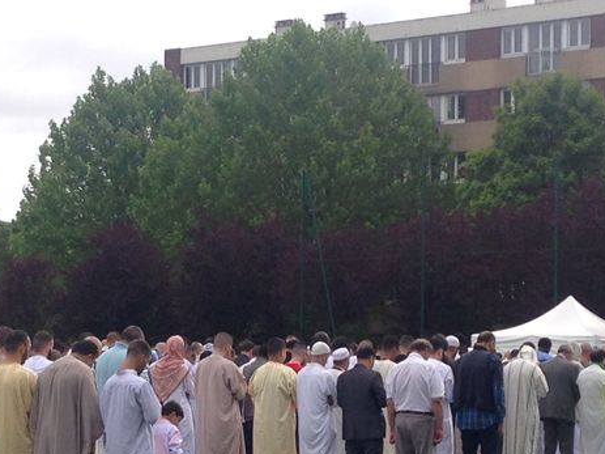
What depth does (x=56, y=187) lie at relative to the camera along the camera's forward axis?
6638cm

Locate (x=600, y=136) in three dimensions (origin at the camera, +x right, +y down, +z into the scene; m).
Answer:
(10.27, -3.11, 57.07)

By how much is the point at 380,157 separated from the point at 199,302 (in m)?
12.5

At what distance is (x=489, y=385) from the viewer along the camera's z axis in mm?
19148

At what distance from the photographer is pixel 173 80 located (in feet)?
232

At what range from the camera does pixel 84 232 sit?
65.5 meters

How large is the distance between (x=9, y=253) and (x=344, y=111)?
2208 cm

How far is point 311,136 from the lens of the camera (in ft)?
189

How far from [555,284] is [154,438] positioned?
2336cm

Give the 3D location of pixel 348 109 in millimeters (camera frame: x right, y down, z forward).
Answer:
(1627, -4184, 58932)

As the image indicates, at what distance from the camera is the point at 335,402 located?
19343mm

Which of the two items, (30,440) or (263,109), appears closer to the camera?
(30,440)

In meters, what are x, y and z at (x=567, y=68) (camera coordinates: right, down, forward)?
(10.74, -6.40, 67.06)

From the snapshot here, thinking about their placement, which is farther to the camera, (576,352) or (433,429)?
(576,352)

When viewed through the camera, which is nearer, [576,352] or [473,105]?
[576,352]

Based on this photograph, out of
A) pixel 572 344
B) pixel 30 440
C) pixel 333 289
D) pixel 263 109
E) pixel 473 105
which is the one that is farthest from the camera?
pixel 473 105

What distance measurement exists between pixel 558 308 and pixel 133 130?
38.5 meters

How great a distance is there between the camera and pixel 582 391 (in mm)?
23104

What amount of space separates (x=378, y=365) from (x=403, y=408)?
289 cm

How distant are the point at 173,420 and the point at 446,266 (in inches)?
1074

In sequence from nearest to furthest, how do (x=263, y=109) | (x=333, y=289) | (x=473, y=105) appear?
(x=333, y=289) → (x=263, y=109) → (x=473, y=105)

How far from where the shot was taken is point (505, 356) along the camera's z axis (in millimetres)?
24799

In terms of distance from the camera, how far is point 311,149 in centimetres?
5755
